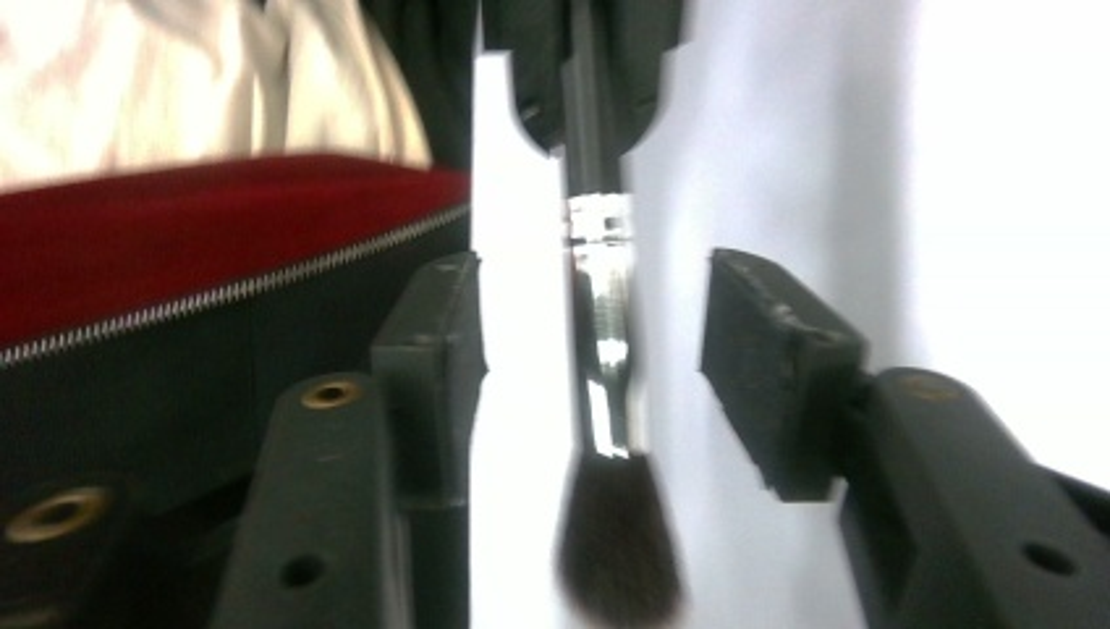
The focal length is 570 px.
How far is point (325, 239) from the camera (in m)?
0.211
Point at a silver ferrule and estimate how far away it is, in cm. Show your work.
Position in the image: (598, 226)
Edges: (598, 194), (609, 453)
Size in the image = sqrt((609 - 598)**2 + (453 - 194)**2) = 259 px
Physical size ~ 4.4 cm
Depth = focal length * physical size / size in the image = 570 * 4.4 / 259 = 9.7 cm
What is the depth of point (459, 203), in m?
0.230
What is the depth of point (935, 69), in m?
0.132
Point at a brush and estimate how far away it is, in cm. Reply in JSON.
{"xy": [619, 570], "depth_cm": 9.2}
